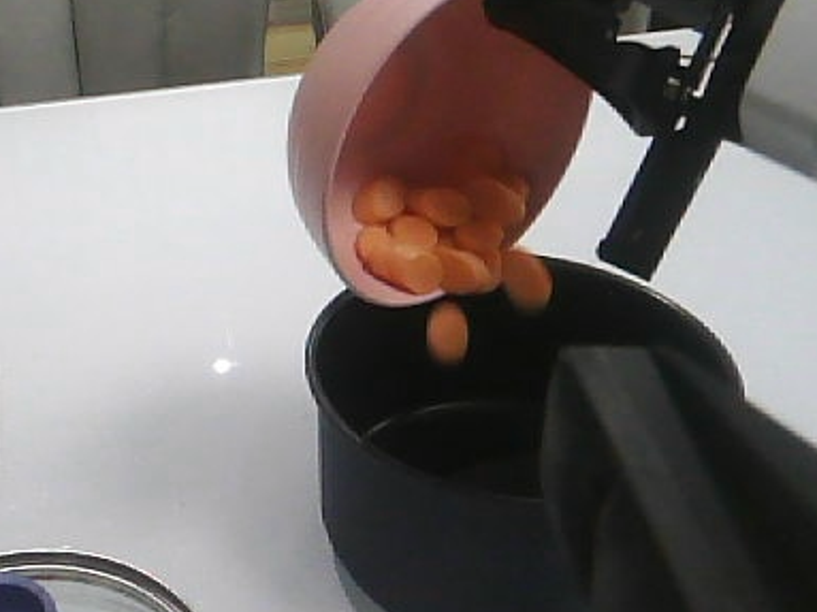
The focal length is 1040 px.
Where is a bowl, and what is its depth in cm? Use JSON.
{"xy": [438, 527], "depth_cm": 37.3}
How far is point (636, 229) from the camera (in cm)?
33.2
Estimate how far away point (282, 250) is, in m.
0.690
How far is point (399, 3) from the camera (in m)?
0.350
